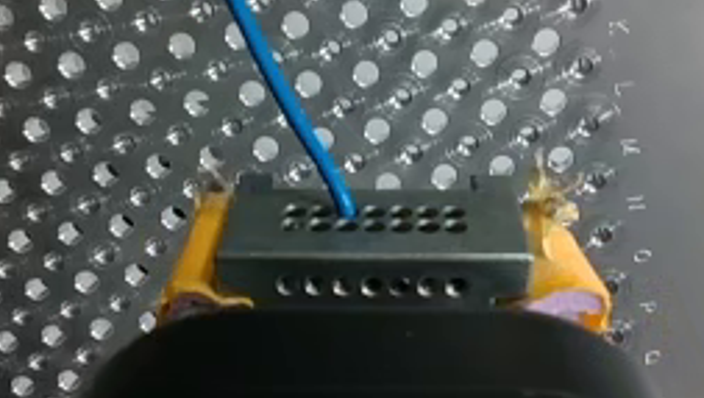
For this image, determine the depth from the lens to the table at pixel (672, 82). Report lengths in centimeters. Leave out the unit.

26.8

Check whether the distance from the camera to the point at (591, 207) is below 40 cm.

yes

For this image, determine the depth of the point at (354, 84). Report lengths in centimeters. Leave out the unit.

28.0

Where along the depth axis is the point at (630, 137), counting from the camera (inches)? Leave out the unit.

10.9

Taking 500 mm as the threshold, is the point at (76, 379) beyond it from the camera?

no

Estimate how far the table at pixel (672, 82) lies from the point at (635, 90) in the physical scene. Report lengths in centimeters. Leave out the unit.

1.1

